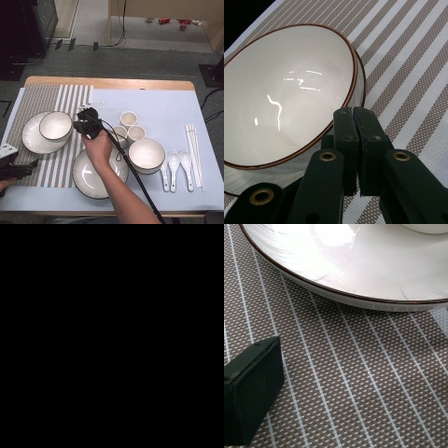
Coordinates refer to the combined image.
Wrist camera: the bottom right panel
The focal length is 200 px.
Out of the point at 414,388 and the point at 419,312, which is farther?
the point at 419,312

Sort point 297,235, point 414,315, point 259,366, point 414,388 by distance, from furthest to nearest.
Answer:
point 297,235 → point 414,315 → point 414,388 → point 259,366

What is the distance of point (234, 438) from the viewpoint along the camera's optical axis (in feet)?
0.21

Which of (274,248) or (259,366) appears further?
(274,248)

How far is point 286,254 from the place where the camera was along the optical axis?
12.4 centimetres

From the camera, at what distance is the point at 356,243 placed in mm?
139

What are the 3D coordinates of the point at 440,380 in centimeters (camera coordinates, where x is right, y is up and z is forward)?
(5.3, -2.3, 9.9)

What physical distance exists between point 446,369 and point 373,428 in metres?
0.05

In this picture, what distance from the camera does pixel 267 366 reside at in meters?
0.08

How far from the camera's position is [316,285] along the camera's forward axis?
88 millimetres

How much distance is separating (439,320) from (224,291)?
13.0 cm

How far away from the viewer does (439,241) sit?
0.458 ft

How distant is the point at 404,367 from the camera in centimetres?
10.2

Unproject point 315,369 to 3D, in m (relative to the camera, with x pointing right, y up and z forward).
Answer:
(-0.010, -0.017, 0.103)

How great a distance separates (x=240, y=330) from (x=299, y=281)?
0.151 ft

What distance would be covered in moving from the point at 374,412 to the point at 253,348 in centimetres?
6.0

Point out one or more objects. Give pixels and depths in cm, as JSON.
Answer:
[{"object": "plate", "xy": [377, 285], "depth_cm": 11.9}]

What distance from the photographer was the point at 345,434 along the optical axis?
0.290ft
